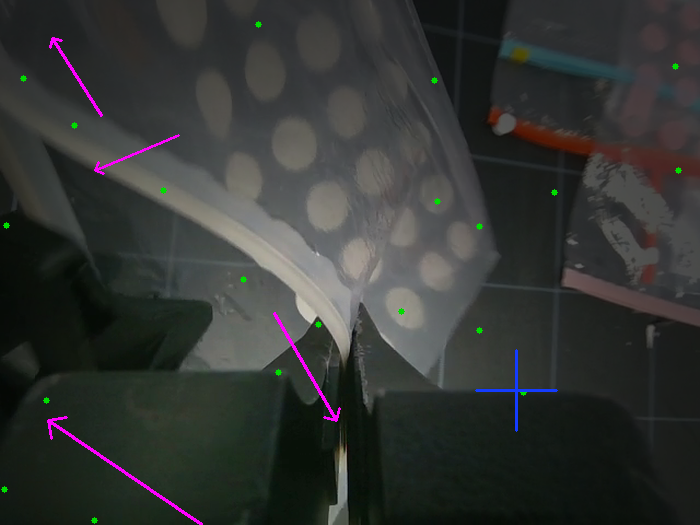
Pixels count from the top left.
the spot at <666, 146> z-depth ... 0.387 m
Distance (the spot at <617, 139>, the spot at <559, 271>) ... 0.132 m
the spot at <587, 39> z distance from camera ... 0.378 m
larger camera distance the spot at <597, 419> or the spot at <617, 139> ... The spot at <617, 139>
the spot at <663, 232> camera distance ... 0.392 m
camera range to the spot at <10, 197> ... 0.286 m
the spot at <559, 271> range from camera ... 0.374 m
